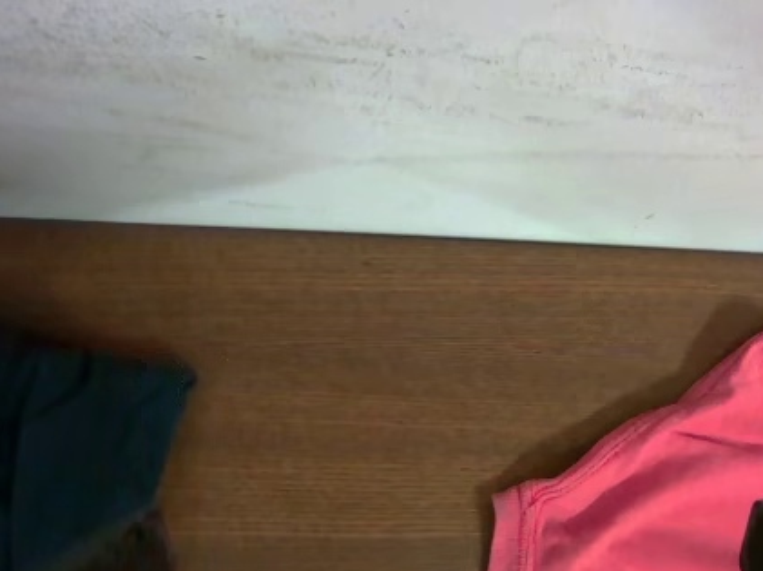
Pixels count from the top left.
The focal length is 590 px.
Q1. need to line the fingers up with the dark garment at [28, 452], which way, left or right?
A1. left

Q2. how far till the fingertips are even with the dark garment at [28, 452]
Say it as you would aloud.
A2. ten centimetres

